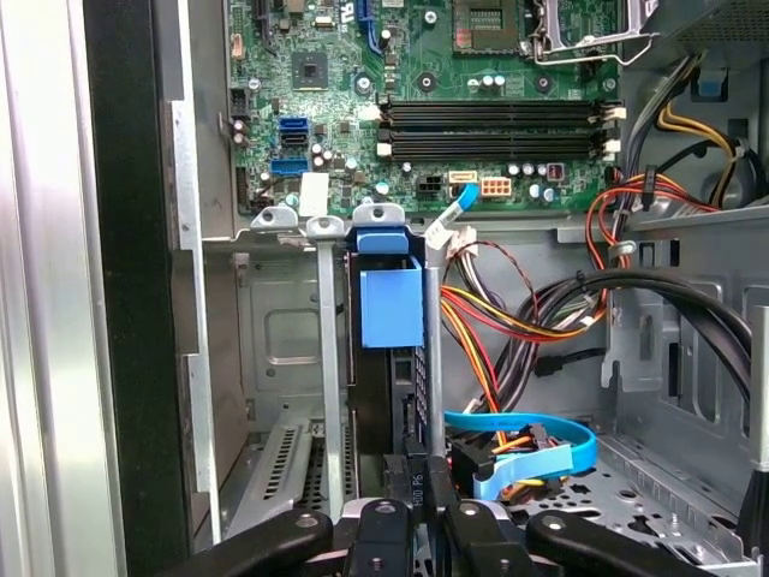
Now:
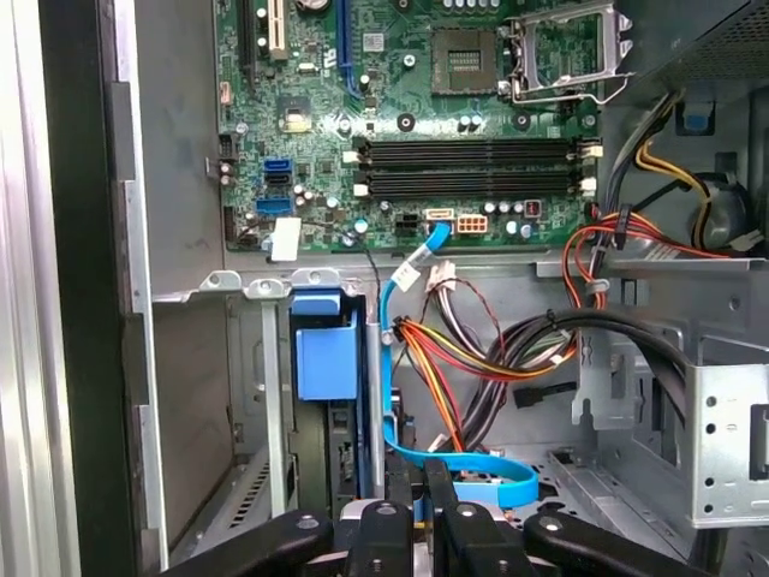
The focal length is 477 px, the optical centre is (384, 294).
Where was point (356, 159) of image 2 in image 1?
[378, 117]
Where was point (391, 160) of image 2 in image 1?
[413, 120]
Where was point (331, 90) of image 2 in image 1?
[348, 46]
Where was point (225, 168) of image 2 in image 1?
[238, 126]
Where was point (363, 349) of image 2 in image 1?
[424, 294]
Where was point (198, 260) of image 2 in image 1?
[214, 220]
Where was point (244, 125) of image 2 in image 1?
[257, 81]
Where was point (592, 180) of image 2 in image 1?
[617, 142]
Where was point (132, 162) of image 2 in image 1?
[181, 82]
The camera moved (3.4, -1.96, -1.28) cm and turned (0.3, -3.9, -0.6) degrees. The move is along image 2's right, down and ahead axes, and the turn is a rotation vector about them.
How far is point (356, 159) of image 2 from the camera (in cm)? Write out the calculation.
Same point in image 1: (378, 117)
Lens distortion: small
With the camera's turn undone = (378, 117) rotated by (-0.3, 3.9, 0.6) degrees = (412, 120)
Parallax in x = 412 - 356 = 56 px
Pixels from centre = 412 - 384 = 28 px
Depth = (focal length * move right - pixels from centre * move ahead) / parallax = (477 * 3.4 - 28 * (-1.28)) / 56 = (1621.8 - (-35.84)) / 56 = 1657.64 / 56 = 29.6 cm
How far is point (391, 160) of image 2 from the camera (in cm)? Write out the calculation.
Same point in image 1: (413, 120)
Lens distortion: small
With the camera's turn undone = (413, 120) rotated by (-0.3, 3.9, 0.6) degrees = (448, 122)
Parallax in x = 448 - 391 = 57 px
Pixels from centre = 448 - 384 = 64 px
Depth = (focal length * move right - pixels from centre * move ahead) / parallax = (477 * 3.4 - 64 * (-1.28)) / 57 = (1621.8 - (-81.92)) / 57 = 1703.72 / 57 = 29.9 cm
